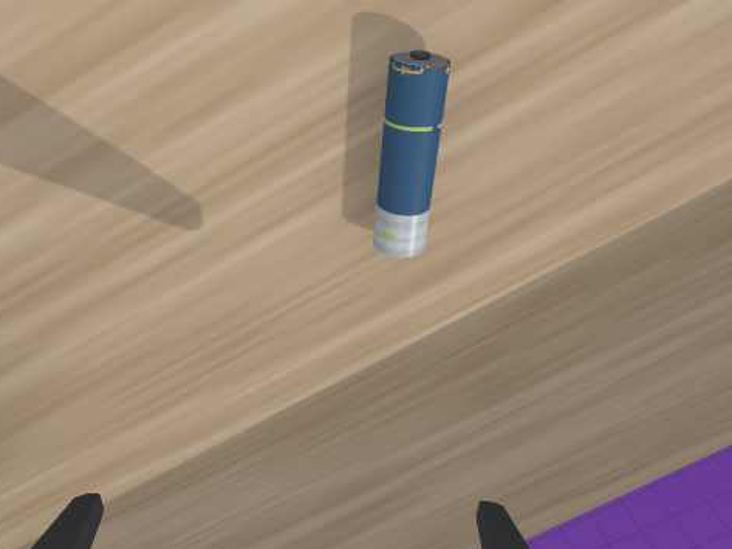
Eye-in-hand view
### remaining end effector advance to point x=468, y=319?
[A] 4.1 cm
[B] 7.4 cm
B

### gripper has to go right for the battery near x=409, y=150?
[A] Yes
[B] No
A

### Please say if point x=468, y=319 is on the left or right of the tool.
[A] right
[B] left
A

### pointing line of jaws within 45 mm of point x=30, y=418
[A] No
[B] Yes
A

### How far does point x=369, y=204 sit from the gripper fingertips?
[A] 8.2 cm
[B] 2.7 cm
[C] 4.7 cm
A

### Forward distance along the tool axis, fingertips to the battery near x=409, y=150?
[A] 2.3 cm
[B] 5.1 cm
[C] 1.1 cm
B

